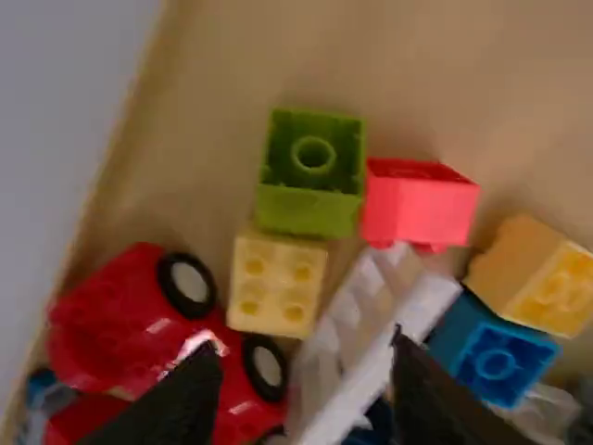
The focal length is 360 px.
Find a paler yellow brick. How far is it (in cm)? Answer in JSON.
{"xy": [278, 283], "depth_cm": 13.0}
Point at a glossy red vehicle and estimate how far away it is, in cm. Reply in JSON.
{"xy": [204, 334], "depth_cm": 13.4}
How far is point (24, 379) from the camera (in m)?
0.169
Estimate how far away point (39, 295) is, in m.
0.164
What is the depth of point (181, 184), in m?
0.139
